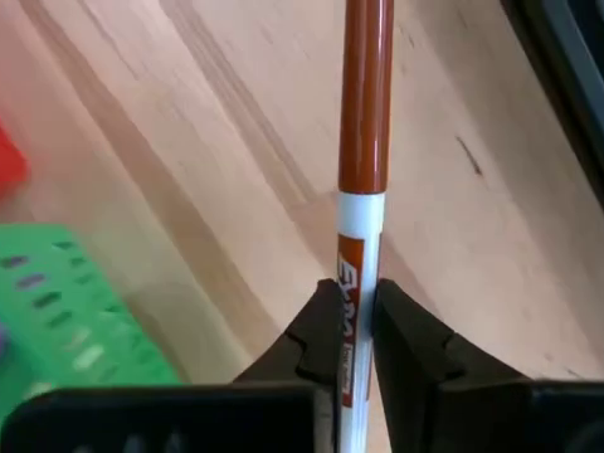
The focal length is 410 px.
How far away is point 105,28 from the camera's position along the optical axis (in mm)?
143

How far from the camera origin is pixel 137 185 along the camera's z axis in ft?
0.503

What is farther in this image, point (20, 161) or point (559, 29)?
point (20, 161)

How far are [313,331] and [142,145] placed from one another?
0.353 feet

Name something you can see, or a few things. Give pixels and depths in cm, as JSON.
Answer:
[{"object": "brown-capped Expo marker", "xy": [360, 164], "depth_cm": 8.7}]

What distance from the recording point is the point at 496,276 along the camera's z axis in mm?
143

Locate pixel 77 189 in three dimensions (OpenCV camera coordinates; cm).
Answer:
(-8.4, -1.4, 15.6)

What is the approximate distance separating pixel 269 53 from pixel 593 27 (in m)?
0.097

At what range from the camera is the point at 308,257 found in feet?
0.494

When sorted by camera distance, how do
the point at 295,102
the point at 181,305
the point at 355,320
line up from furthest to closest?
the point at 181,305, the point at 295,102, the point at 355,320

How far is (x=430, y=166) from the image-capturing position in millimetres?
138

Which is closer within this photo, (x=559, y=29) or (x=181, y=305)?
(x=559, y=29)

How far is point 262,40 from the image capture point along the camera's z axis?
0.137 metres

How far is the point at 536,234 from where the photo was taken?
0.138 metres

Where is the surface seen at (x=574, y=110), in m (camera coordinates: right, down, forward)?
(0.088, -0.038, 0.127)

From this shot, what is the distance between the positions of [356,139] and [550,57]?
0.083 m

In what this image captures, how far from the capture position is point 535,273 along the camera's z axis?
141 mm

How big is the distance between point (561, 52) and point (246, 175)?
0.108 metres
